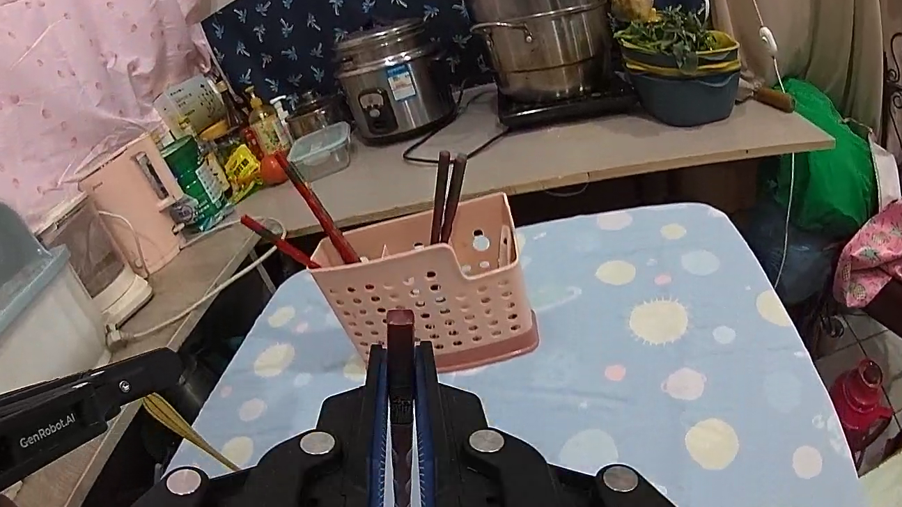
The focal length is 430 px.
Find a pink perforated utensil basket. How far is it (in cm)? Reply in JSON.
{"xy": [463, 288], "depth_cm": 36.9}
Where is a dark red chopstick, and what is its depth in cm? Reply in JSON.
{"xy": [254, 225], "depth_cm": 36.0}
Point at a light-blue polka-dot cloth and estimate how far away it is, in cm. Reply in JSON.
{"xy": [672, 363], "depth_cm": 32.3}
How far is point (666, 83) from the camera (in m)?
0.581
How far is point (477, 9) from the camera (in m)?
0.738
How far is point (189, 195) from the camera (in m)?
0.873
